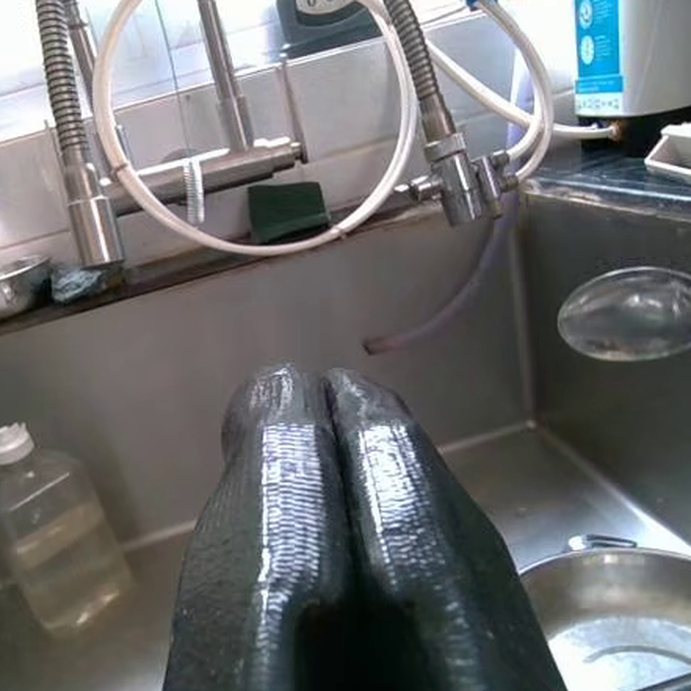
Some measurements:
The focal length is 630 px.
Estimate how far from the lens the bottle is. 47.4 centimeters, roughly.
For the bottle, is its width over 4 centimeters? yes
